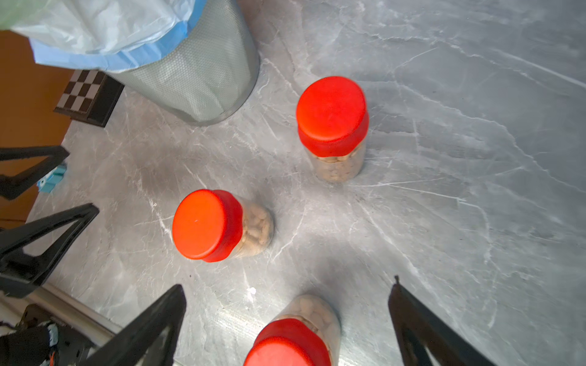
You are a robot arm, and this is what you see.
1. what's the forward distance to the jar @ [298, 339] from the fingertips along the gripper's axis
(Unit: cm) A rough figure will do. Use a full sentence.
The fingertips would draw even with the jar @ [298, 339] after a forward move of 3 centimeters.
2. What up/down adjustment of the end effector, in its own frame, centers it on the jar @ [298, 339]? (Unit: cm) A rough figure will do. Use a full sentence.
The gripper's vertical error to the jar @ [298, 339], expressed in its own frame, is 8 centimeters down.
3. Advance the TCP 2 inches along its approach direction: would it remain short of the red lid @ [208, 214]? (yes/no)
Yes
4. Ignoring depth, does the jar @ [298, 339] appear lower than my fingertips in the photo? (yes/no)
Yes.
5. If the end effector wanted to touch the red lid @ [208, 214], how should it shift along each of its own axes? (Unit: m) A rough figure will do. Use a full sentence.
Using the gripper's own axes, the move from the fingertips to the red lid @ [208, 214] is 0.08 meters to the left, 0.03 meters down and 0.10 meters forward.
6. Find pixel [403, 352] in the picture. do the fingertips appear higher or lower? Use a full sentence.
In the picture, the fingertips appear higher than pixel [403, 352].
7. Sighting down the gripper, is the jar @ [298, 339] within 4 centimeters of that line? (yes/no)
No
